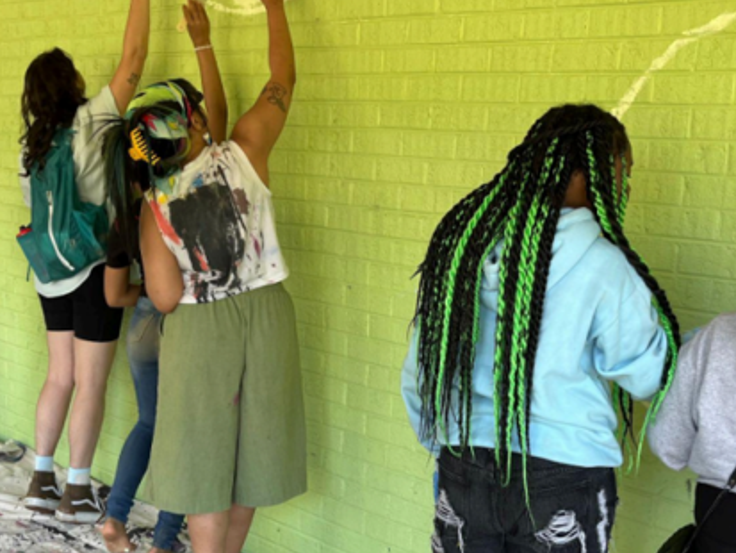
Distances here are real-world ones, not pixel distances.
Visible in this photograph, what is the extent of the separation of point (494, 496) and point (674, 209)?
854mm

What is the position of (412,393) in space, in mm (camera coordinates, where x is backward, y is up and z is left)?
(-2188, -264, -101)

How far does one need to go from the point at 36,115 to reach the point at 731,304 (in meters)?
2.65

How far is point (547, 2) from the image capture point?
101 inches

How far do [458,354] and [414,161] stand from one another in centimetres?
106

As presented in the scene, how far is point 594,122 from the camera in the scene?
199 centimetres

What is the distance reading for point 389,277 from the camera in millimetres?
3063

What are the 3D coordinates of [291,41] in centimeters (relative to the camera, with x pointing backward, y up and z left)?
(-323, 76, 25)

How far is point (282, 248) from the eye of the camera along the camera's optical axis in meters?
3.46

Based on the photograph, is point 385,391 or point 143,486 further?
point 143,486

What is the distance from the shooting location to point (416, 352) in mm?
2135

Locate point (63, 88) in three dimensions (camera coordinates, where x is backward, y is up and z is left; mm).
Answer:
(-3730, 708, 1152)

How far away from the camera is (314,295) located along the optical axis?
10.9ft

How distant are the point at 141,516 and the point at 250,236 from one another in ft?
5.42

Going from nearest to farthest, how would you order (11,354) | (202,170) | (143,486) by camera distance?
(202,170)
(143,486)
(11,354)

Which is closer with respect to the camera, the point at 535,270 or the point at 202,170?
the point at 535,270

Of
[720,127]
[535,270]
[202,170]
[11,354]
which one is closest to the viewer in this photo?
[535,270]

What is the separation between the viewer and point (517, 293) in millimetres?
1909

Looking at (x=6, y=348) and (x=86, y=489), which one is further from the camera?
(x=6, y=348)

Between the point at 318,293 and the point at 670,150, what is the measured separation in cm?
137

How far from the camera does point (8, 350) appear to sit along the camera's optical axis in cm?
481

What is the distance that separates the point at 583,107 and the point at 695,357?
0.55m

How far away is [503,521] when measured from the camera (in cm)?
202
